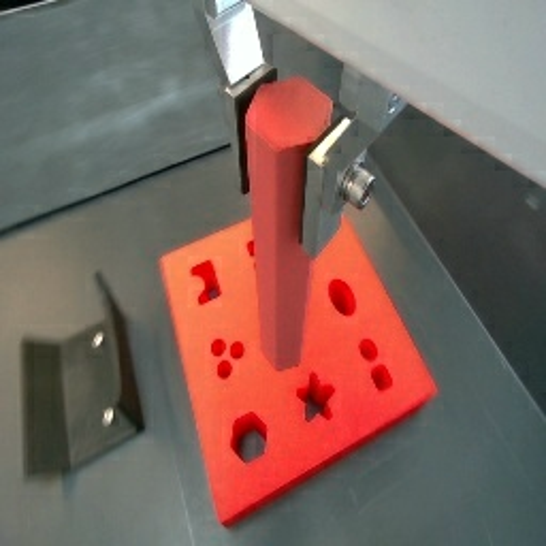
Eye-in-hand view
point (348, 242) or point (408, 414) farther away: point (348, 242)
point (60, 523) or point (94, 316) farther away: point (94, 316)
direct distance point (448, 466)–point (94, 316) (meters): 0.44
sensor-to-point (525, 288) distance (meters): 0.36
